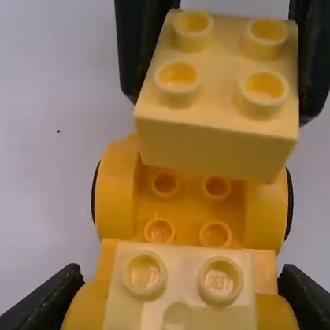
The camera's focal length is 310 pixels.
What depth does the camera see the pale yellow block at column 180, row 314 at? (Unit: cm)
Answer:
Depth: 6.4 cm.
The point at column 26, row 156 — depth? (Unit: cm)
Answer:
Roughly 13.8 cm.
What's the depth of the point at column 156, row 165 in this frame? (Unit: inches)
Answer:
The point at column 156, row 165 sits about 2.9 in away.
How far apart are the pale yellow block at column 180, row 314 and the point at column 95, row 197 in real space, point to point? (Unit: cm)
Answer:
roughly 4.2 cm
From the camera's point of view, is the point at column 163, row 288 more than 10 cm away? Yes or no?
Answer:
no
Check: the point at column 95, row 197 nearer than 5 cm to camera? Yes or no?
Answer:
no
